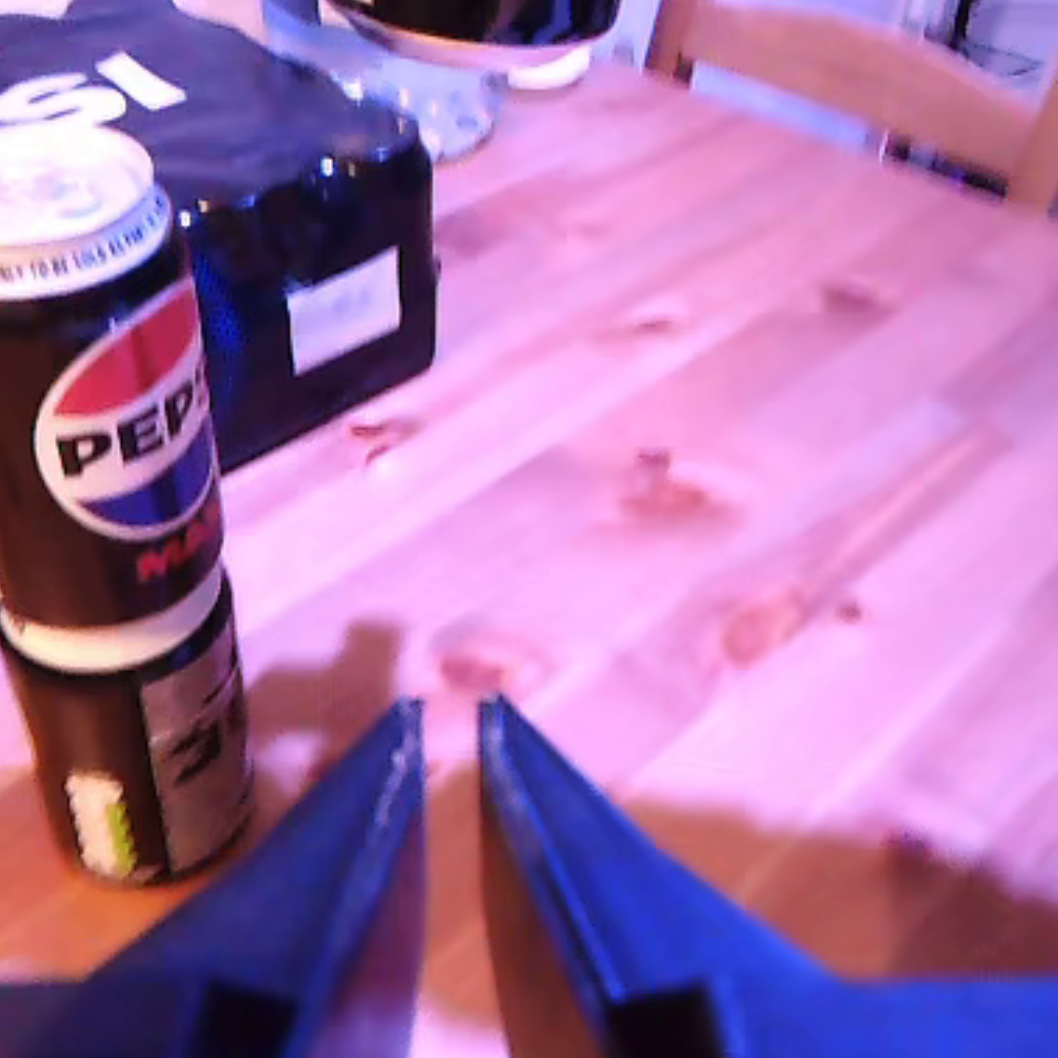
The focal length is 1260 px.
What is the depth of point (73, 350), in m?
0.267
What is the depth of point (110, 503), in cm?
29.5
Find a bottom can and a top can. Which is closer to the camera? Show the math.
Bottom can: at (138, 724), depth ≈ 34.2 cm
Top can: at (18, 210), depth ≈ 26.5 cm
Comparison: 26.5 < 34.2
Closer to the camera: top can
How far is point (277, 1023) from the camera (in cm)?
7.1
